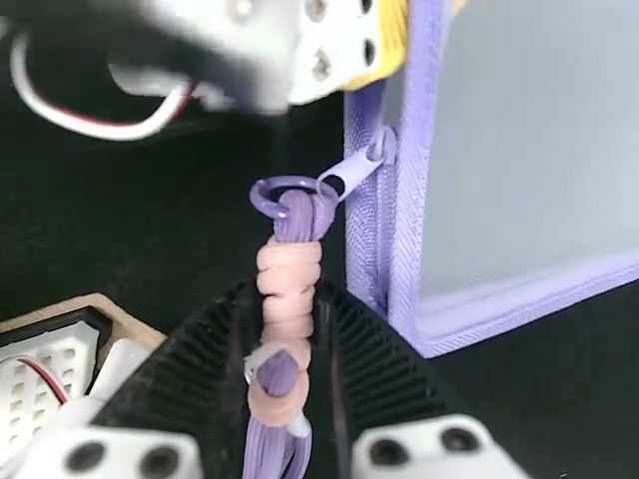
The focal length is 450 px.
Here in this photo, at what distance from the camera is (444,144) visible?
21.4 cm

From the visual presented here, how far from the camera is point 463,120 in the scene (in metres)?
0.21

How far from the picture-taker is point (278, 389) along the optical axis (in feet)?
0.40

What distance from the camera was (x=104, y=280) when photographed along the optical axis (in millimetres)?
209

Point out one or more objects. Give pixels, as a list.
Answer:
- zip slider (349, 178)

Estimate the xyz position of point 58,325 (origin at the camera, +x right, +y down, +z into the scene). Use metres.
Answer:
(-0.116, 0.042, 0.206)

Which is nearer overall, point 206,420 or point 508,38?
point 206,420

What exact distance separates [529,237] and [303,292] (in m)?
0.17

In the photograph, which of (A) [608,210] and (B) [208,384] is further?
(A) [608,210]

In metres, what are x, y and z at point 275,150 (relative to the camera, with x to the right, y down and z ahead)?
(-0.017, -0.038, 0.205)

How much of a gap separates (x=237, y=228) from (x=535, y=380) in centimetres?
19.4

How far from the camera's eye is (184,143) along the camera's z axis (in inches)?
7.80

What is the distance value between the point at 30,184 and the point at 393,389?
0.582 feet

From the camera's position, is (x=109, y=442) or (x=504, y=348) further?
(x=504, y=348)

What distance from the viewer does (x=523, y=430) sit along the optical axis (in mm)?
274

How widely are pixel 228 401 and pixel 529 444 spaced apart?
0.26m

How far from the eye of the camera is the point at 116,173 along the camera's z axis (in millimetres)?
197

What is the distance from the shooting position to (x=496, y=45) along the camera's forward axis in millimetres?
204
